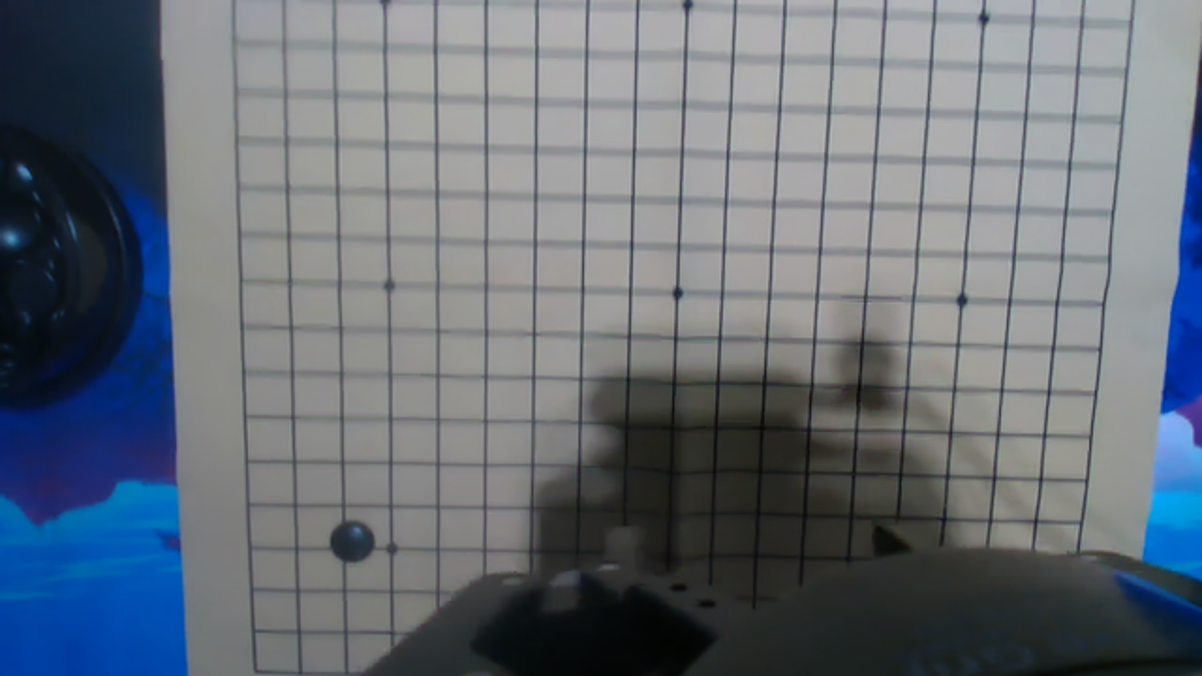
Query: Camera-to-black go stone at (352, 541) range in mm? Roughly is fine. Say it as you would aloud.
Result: Four hundred thirty-three millimetres.
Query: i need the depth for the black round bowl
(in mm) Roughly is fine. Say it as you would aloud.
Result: Three hundred seventy-one millimetres.
